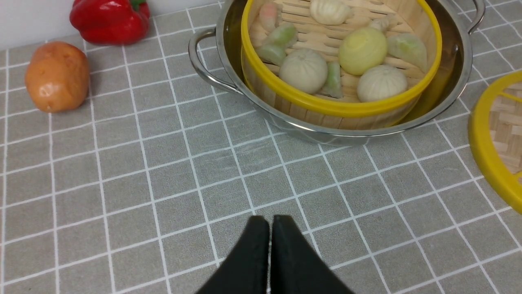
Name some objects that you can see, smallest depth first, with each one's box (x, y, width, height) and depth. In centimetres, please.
orange-brown round vegetable: [25, 41, 65, 72], 39.0 cm
metal pot: [188, 0, 297, 146], 39.9 cm
pale green dumpling: [322, 62, 21, 37], 40.0 cm
pale green dumpling: [255, 44, 32, 23], 40.7 cm
yellow bamboo steamer lid: [469, 71, 53, 143], 41.4 cm
pale green dumpling: [387, 33, 41, 40], 41.5 cm
pale green dumpling: [262, 22, 36, 27], 43.0 cm
pink dumpling: [259, 2, 23, 30], 44.0 cm
yellow bamboo steamer basket: [241, 0, 201, 130], 44.1 cm
red bell pepper: [69, 0, 81, 45], 44.3 cm

